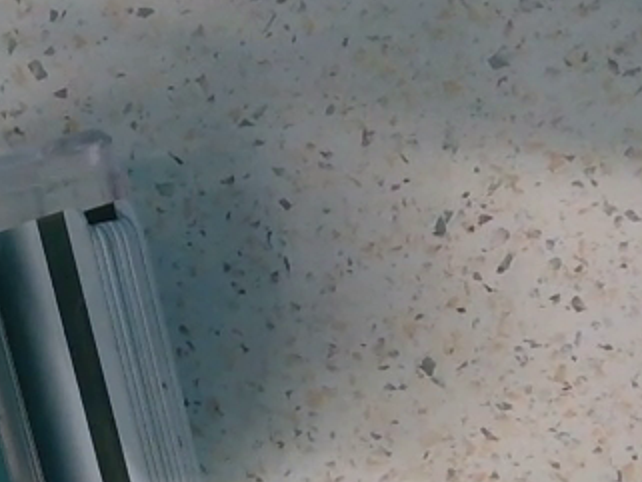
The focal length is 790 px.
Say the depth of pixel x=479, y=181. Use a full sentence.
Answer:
Pixel x=479, y=181 sits 6.9 in from the camera.
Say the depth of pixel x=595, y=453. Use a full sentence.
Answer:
Pixel x=595, y=453 sits 7.0 in from the camera.
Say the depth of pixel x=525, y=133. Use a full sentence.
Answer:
Pixel x=525, y=133 sits 6.8 in from the camera.
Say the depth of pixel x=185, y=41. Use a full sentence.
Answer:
Pixel x=185, y=41 sits 6.9 in from the camera.
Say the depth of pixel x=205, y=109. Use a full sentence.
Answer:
Pixel x=205, y=109 sits 7.0 in from the camera.
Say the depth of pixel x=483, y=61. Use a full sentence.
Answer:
Pixel x=483, y=61 sits 6.8 in from the camera.
